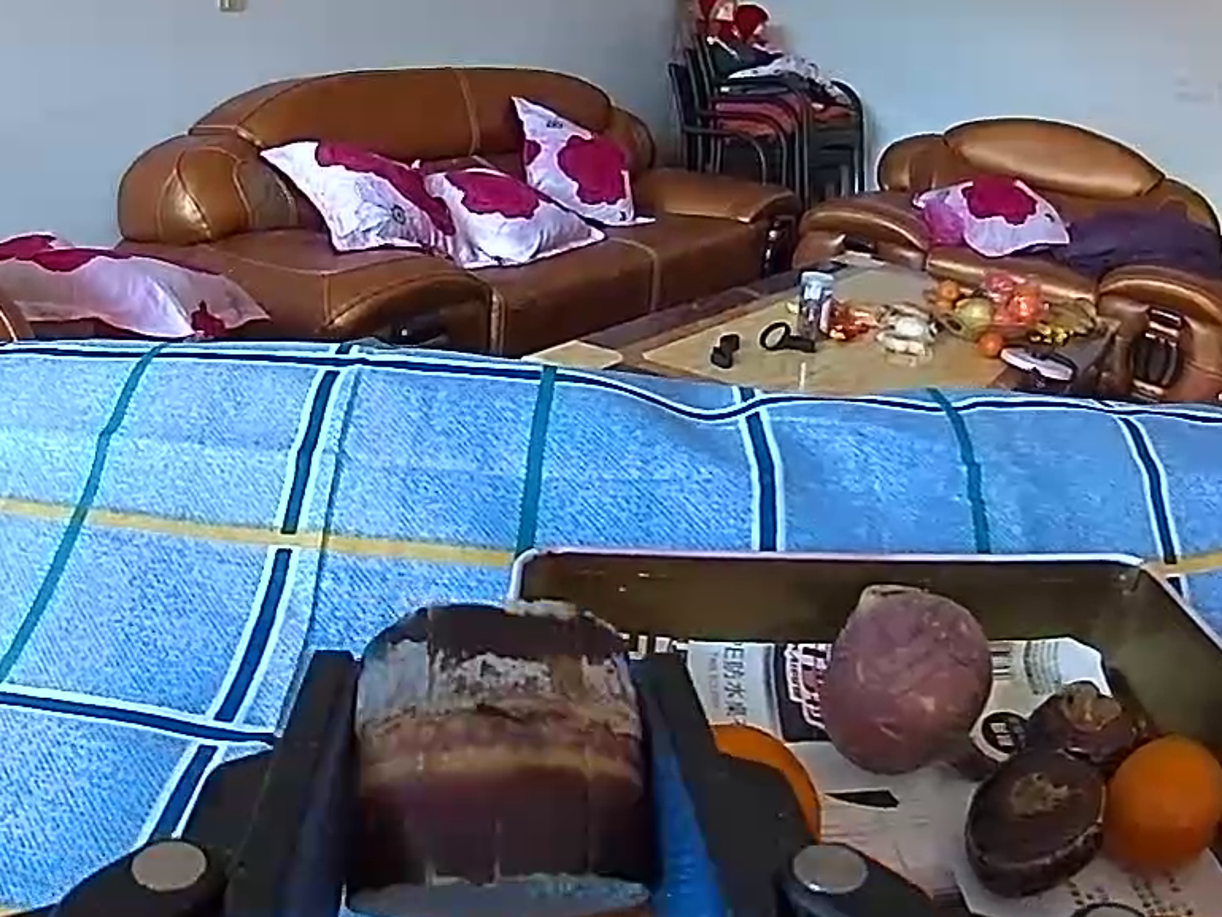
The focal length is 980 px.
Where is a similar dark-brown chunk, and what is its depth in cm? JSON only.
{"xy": [496, 750], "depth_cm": 9.2}
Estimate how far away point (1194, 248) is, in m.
2.630
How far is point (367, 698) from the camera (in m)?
0.101
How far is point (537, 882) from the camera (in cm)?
8.7
